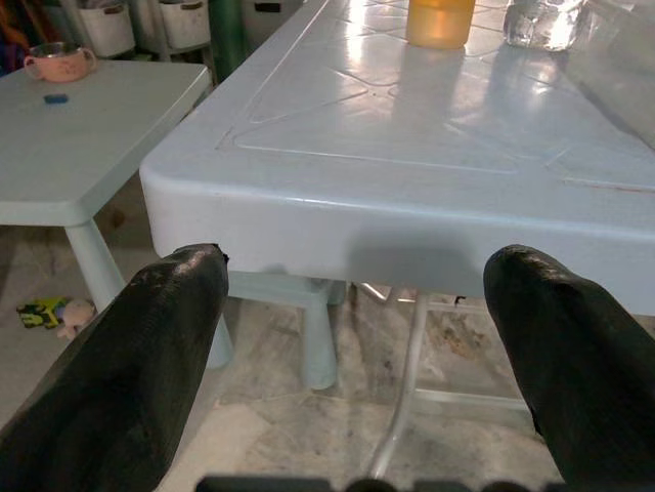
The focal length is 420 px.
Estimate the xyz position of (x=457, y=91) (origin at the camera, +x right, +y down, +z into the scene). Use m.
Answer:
(0.081, -0.098, 0.265)

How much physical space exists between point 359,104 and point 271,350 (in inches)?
32.89

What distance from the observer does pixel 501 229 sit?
0.152 m

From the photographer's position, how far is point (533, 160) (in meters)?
0.190

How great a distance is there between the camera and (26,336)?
93.5 cm

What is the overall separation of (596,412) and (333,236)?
110mm

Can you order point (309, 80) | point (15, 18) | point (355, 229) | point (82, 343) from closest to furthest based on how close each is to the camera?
point (82, 343) → point (355, 229) → point (309, 80) → point (15, 18)

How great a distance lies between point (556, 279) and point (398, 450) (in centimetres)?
84.3

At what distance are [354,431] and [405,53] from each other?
0.742 metres

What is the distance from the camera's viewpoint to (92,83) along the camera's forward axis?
0.982 meters

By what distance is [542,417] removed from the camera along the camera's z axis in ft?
0.254

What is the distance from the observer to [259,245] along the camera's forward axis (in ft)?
0.550

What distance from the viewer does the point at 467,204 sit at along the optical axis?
0.158m

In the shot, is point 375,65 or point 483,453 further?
point 483,453

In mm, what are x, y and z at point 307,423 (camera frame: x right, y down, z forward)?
(-50, 370, 856)

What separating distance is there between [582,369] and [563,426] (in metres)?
0.013

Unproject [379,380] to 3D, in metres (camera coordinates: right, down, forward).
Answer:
(0.107, 0.307, 0.937)

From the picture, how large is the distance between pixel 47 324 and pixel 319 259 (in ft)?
3.348

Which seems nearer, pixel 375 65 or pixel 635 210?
pixel 635 210

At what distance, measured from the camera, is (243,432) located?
84.0 cm

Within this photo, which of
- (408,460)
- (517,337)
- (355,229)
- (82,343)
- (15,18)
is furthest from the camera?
(15,18)

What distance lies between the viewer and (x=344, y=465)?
31.33 inches

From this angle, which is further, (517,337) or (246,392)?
(246,392)
